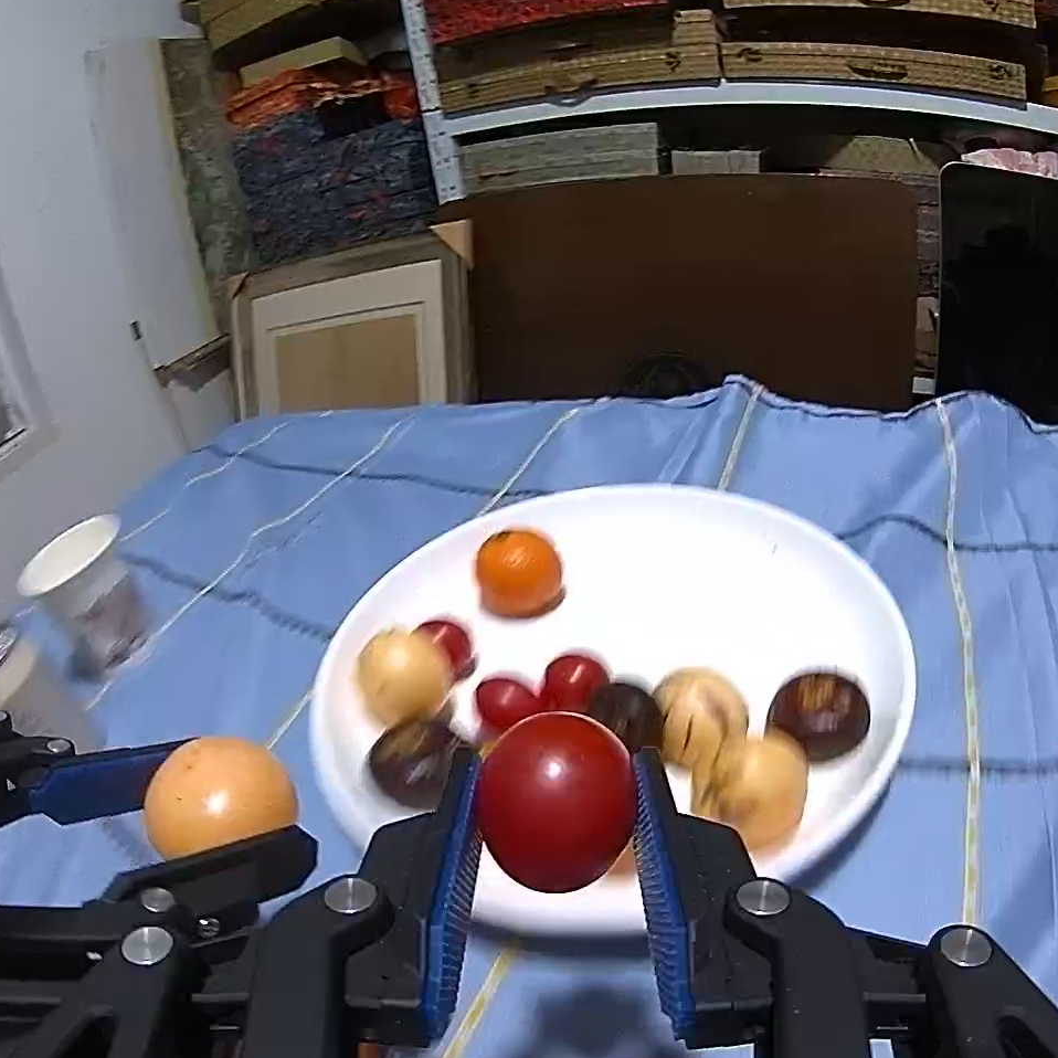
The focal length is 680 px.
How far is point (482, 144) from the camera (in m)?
1.11
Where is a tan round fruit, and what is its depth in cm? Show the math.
Location: (403, 669)
Opposite edges: (358, 685), (449, 663)
Size in pixels = √((449 − 358)² + (685 − 663)²) = 94 px
Actual size ≈ 4.1 cm
Distance from the camera = focal length × actual size / size in pixels = 680 × 4.1 / 94 = 29.7 cm
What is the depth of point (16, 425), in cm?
106.8
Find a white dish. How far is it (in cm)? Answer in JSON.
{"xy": [729, 584], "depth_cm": 34.1}
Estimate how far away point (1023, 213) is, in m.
0.74
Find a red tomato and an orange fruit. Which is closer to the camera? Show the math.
Red tomato: pixel (557, 783), depth ≈ 11.0 cm
Orange fruit: pixel (514, 564), depth ≈ 33.3 cm
Depths: 11.0 < 33.3
Closer: red tomato
